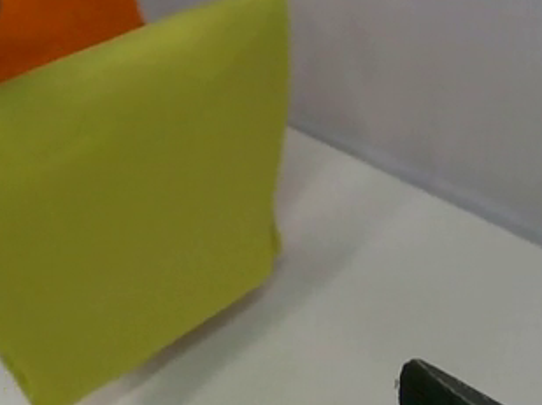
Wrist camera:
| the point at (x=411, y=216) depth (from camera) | 767 millimeters |
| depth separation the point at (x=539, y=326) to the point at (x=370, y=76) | 114 millimeters |
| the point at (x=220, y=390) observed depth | 618 millimeters |
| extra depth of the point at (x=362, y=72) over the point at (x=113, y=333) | 261 millimeters |
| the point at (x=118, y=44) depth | 423 millimeters |
